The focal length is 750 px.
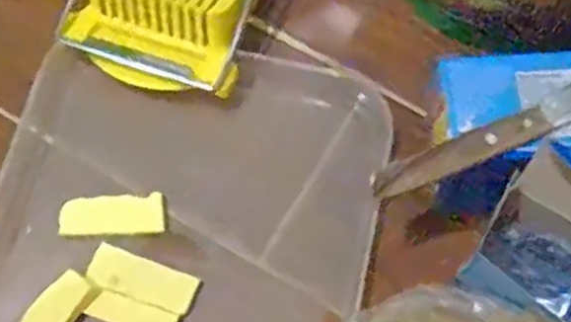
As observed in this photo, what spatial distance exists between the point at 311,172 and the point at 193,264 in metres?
0.100

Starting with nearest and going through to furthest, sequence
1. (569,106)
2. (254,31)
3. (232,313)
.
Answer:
(569,106) < (232,313) < (254,31)

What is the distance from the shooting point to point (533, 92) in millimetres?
435

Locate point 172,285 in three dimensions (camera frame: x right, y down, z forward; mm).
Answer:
(-72, 79, 480)

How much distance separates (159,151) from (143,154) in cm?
1.1

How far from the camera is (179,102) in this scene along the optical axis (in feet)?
1.743

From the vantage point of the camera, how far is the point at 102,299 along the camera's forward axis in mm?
473

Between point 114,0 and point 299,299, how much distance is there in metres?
0.235

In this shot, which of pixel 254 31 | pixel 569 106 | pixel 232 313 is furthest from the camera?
pixel 254 31

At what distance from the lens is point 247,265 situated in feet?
1.626

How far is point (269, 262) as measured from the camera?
495 mm

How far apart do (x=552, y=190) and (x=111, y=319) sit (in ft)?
0.919

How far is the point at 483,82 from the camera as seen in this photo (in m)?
0.441

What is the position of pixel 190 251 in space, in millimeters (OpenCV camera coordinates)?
(-62, 60, 499)

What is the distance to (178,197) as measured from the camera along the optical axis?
20.25 inches

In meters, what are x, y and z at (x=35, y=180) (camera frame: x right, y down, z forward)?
(-0.166, 0.013, 0.504)

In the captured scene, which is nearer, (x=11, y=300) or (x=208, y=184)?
(x=11, y=300)

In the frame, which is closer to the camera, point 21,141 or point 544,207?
point 544,207

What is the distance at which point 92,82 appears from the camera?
1.720ft

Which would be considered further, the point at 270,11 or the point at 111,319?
the point at 270,11

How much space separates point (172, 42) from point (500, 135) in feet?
0.752

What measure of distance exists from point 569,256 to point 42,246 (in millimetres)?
328

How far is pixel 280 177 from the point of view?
51.6 centimetres
